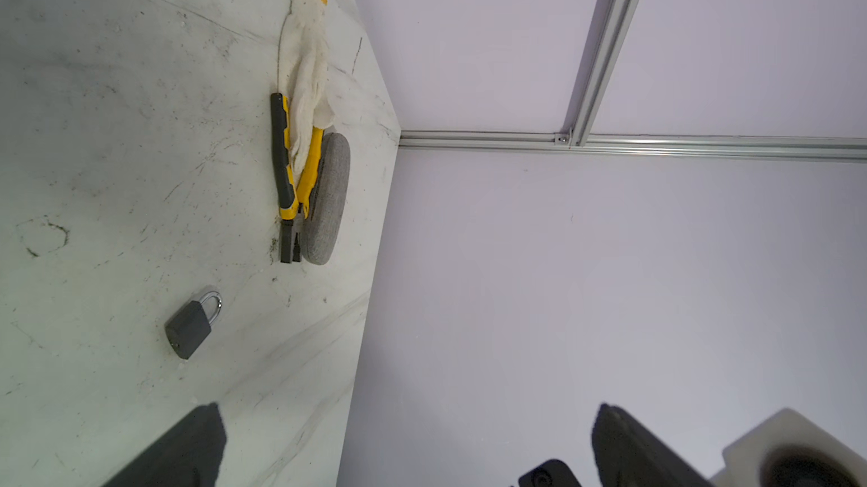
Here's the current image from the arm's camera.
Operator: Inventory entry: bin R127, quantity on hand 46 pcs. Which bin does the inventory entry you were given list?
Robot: The inventory entry lists bin R127.
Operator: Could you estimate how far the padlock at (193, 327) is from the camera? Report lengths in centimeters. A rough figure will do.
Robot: Along the camera's viewing axis, the padlock at (193, 327) is 30cm out.
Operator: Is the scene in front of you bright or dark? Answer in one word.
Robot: Bright
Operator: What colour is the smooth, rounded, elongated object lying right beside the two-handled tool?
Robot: The rounded object beside the tool is grey.
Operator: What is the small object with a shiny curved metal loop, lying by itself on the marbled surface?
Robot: A padlock
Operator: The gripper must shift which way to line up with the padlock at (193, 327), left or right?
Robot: The side of the gripper that the padlock at (193, 327) is on is the left.
